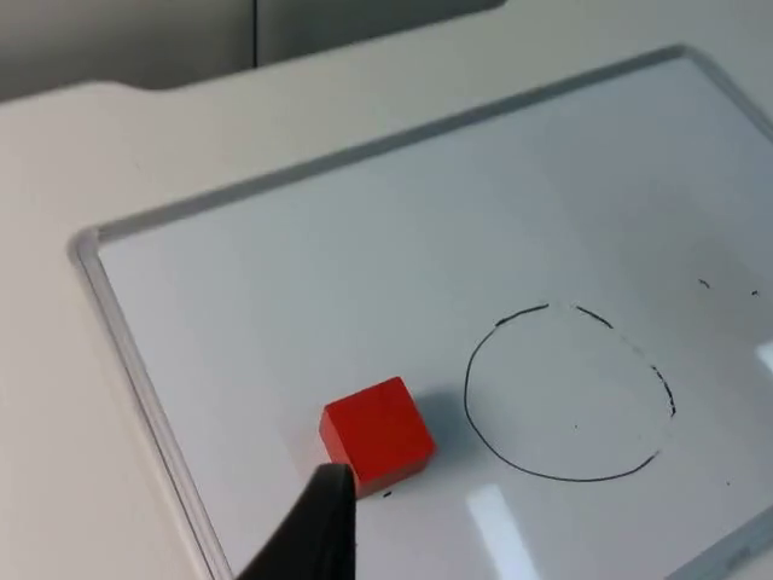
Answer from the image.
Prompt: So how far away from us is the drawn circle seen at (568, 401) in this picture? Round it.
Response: 0.49 m

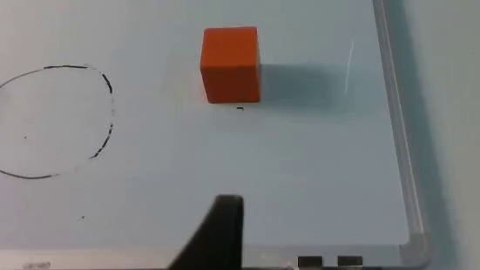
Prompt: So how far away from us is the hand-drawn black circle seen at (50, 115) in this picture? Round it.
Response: 0.50 m

